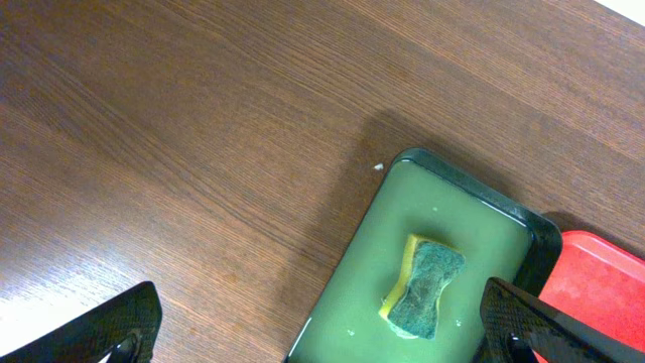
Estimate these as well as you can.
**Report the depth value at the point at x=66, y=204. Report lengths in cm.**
34.5 cm

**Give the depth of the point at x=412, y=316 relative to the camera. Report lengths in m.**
0.322 m

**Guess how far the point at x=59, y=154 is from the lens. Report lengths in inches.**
13.7 in

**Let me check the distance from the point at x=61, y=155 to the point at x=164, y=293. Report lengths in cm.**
18.6 cm

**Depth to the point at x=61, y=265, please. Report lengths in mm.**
341 mm

